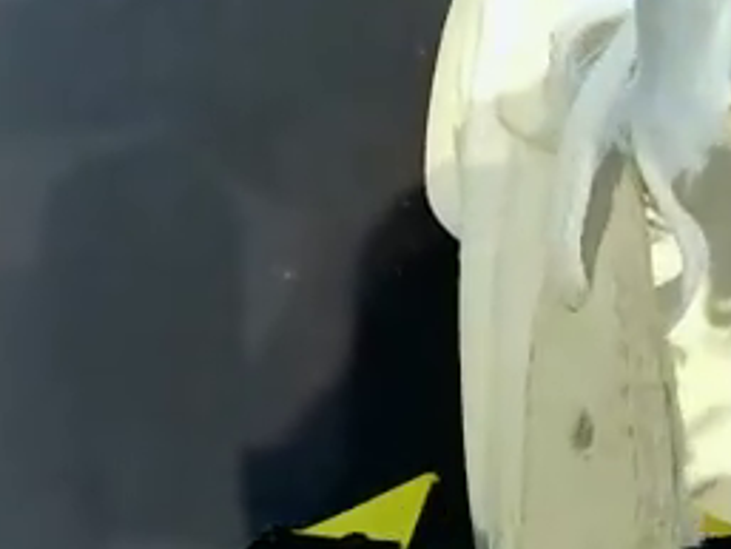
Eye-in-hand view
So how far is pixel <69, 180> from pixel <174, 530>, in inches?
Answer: Around 4.6 in.
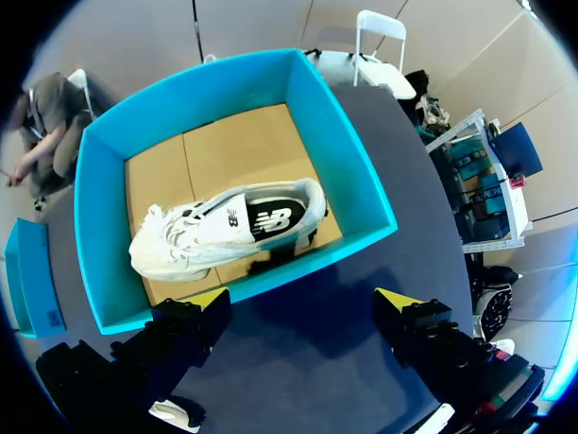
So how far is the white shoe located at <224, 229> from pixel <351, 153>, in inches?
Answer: Around 6.5 in.
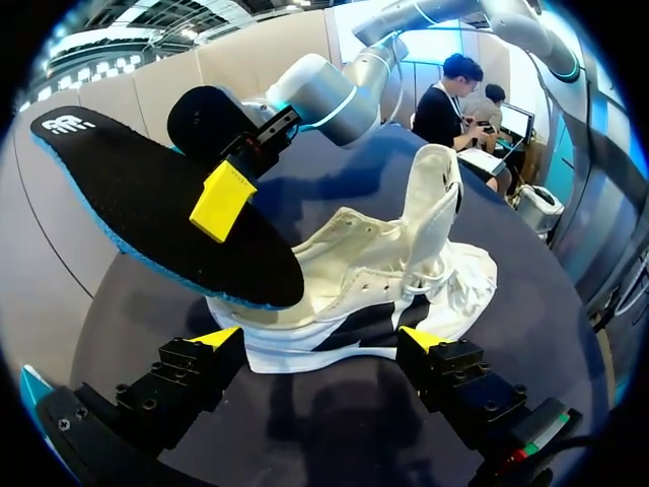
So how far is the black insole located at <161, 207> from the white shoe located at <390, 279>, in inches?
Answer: Around 5.3 in.
